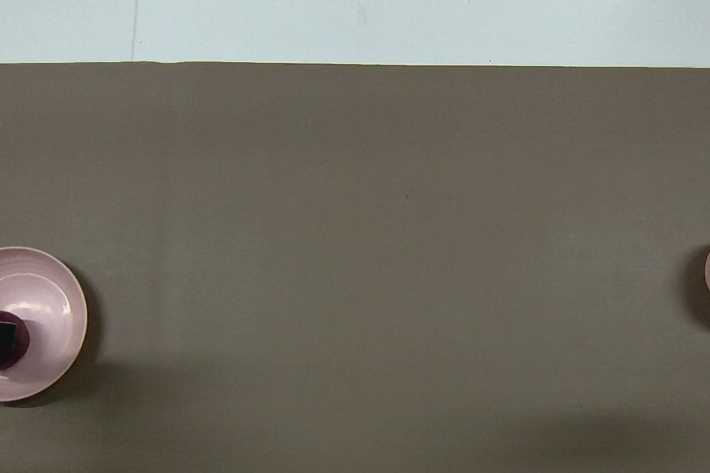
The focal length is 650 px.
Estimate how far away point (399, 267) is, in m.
0.89
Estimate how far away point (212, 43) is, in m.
0.93
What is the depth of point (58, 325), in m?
0.86
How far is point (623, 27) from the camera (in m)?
0.95
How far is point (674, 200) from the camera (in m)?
0.90
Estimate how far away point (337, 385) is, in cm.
86.6
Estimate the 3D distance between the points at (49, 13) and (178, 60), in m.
0.20
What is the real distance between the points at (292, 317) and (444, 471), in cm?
28.7
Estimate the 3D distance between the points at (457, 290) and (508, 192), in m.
0.15
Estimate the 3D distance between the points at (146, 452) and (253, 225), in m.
0.33
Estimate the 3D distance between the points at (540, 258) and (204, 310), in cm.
46.2
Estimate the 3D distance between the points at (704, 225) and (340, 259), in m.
0.50
